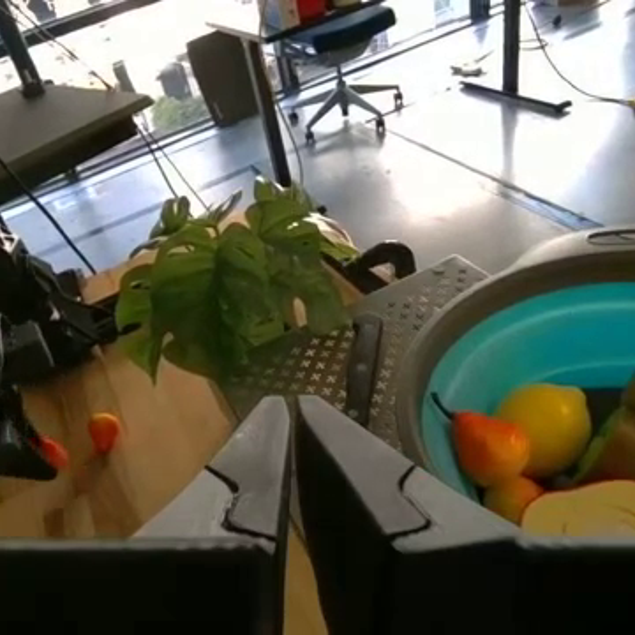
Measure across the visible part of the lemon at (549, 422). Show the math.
Physical size ≈ 4.0 cm
Edges: (527, 385), (573, 463)
Apparent size = √((573 - 527)² + (463 - 385)²) = 91 px
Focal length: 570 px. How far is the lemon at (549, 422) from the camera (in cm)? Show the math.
Depth = focal length × physical size / apparent size = 570 × 4.0 / 91 = 25.1 cm
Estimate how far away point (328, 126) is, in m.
3.341
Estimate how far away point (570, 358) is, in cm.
29.5
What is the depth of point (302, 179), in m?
2.893
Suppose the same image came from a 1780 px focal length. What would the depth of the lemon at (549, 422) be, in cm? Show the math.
Depth = focal length × physical size / apparent size = 1780 × 4.0 / 91 = 78.2 cm
